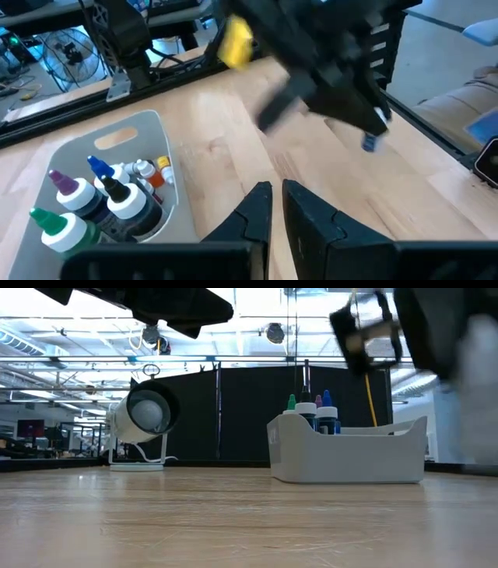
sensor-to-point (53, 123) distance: 506 millimeters
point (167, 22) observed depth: 689 millimeters
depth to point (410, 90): 1497 millimeters
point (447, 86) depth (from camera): 1449 millimeters
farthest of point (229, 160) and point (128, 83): point (128, 83)
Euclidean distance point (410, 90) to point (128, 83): 1562 millimeters
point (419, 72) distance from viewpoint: 1602 millimeters
